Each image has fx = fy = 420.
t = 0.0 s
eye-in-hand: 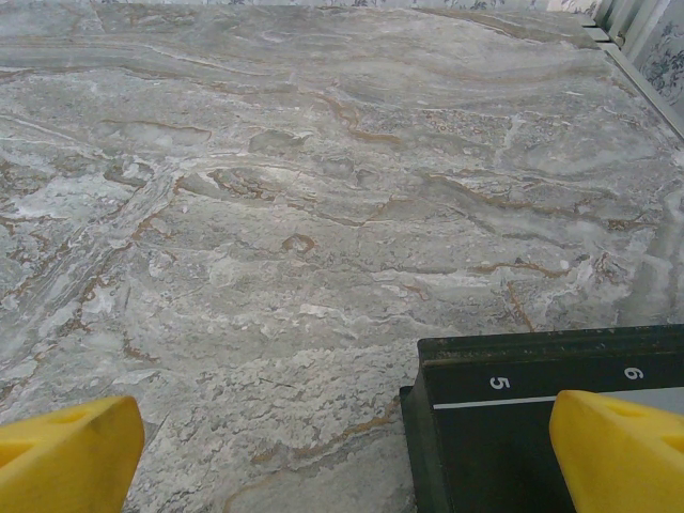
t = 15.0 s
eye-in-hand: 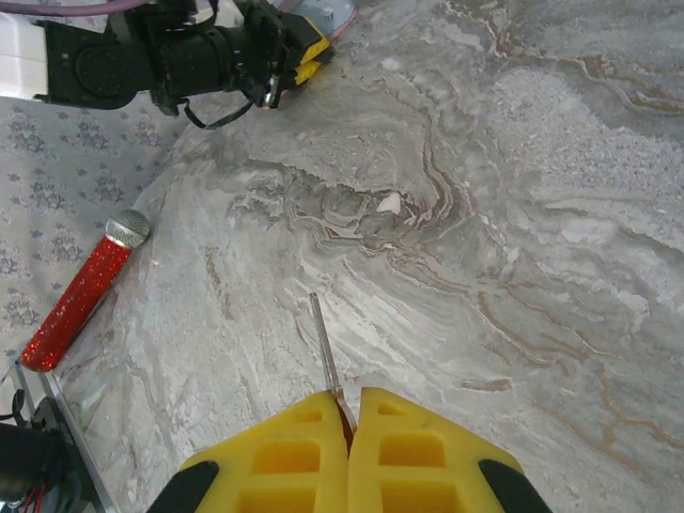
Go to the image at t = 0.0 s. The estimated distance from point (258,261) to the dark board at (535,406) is 12.5 centimetres.
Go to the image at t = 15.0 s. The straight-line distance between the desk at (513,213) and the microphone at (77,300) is 52.1 centimetres.
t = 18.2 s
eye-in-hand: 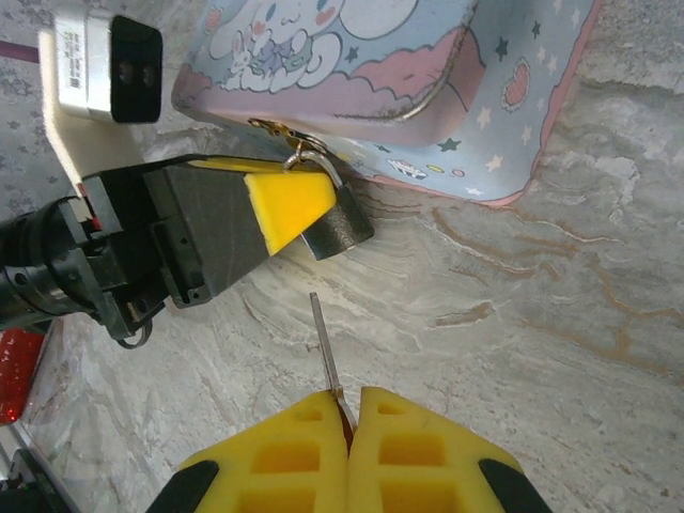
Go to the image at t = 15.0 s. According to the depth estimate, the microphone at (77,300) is 52.0 centimetres from the camera.
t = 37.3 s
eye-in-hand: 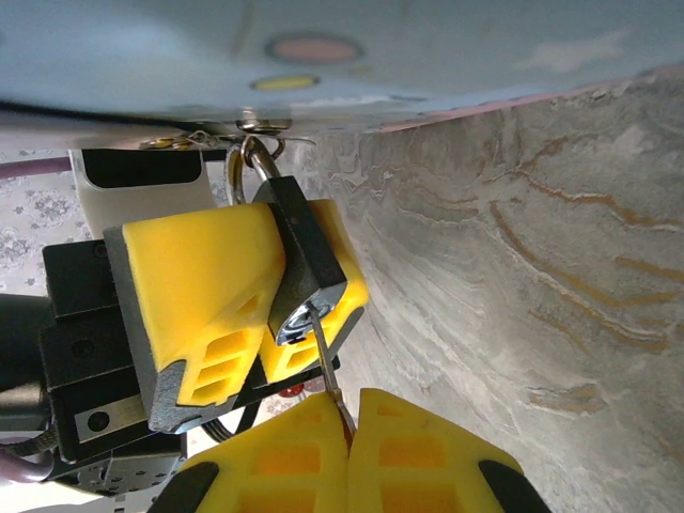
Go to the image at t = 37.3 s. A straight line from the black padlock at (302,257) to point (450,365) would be 8.5 centimetres long.
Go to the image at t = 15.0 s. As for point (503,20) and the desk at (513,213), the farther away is point (503,20).
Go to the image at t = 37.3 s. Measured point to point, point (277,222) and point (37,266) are 75.2 centimetres apart.
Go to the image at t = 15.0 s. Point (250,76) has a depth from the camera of 41.4 centimetres.
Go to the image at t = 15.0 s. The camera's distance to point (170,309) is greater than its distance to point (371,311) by 15.9 centimetres.
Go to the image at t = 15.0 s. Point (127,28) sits 32.7 centimetres from the camera.
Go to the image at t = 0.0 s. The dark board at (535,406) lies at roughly 11.2 centimetres from the camera.
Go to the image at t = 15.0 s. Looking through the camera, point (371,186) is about 32.8 centimetres away.
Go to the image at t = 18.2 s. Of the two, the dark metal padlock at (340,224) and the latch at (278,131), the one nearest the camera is the latch.
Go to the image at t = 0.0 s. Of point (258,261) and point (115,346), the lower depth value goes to point (115,346).
